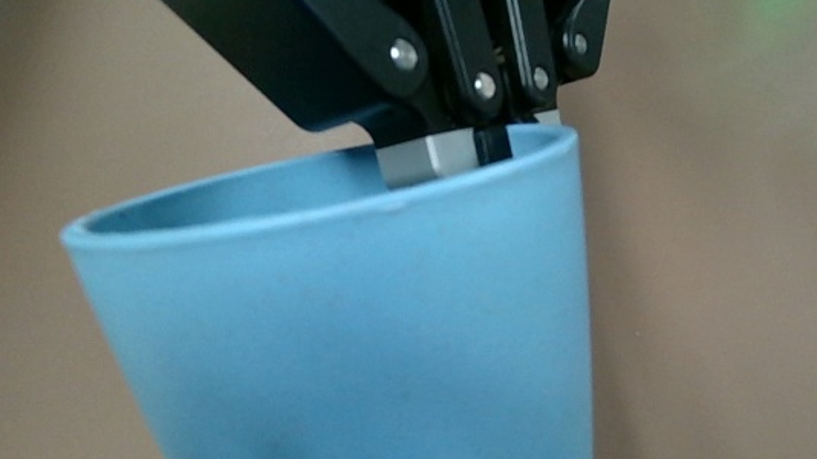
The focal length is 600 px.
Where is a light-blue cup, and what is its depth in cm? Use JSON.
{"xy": [355, 358], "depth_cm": 8.4}
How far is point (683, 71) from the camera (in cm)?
59.5
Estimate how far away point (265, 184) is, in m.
0.134
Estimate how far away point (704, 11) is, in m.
0.648
